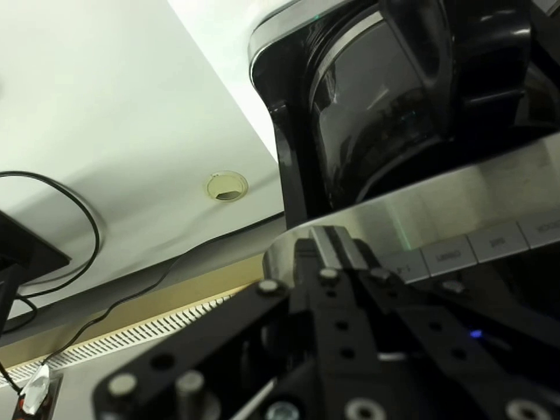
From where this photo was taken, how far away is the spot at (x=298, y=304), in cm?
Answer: Maybe 12 centimetres.
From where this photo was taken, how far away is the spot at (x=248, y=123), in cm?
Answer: Maybe 62 centimetres.
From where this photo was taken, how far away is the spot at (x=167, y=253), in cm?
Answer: Maybe 83 centimetres.
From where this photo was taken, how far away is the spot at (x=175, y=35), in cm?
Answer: Maybe 51 centimetres.
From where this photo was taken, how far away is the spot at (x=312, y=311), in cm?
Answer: Maybe 11 centimetres.
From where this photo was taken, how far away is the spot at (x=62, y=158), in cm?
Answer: Maybe 64 centimetres.
